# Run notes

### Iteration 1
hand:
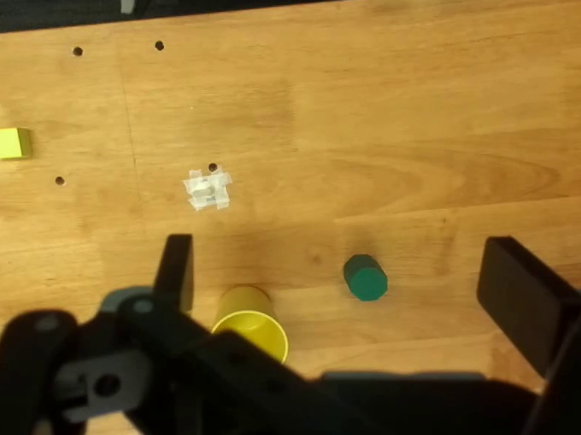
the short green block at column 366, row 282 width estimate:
4.0 cm

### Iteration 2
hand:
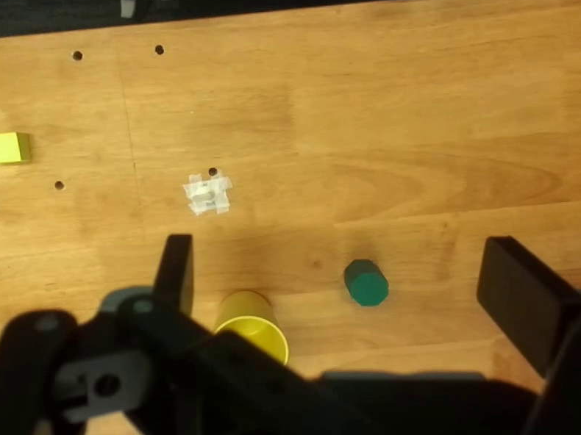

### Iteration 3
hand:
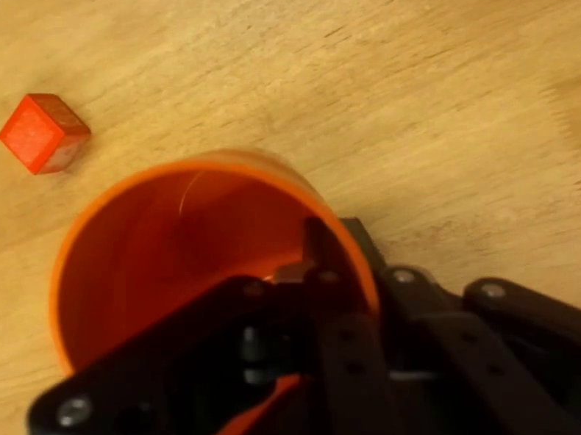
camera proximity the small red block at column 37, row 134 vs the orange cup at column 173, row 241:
The orange cup
